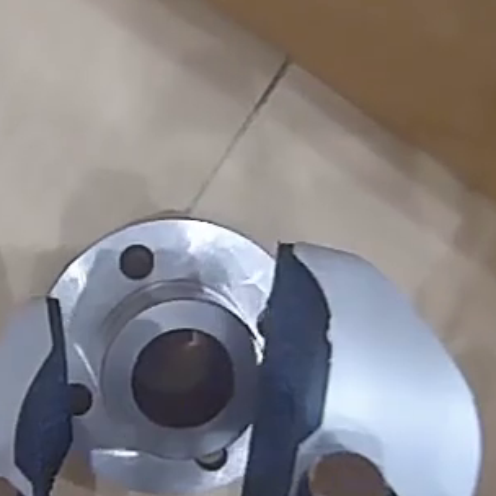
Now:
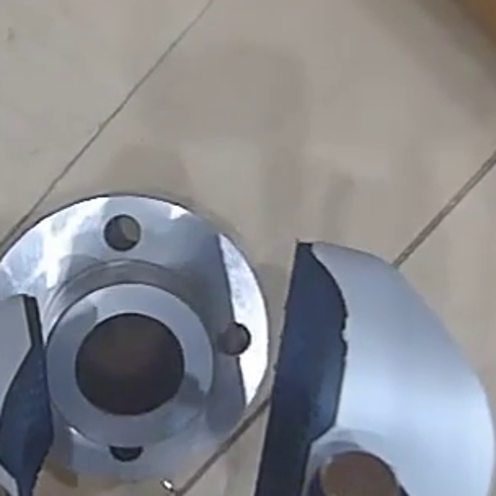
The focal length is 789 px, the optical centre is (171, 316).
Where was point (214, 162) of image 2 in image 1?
out of view
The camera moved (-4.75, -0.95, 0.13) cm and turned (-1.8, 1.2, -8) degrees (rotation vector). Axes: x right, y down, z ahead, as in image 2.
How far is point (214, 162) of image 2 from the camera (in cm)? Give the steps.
Same point in image 1: out of view, so can't triangulate
Depth ≈ 14.9 cm
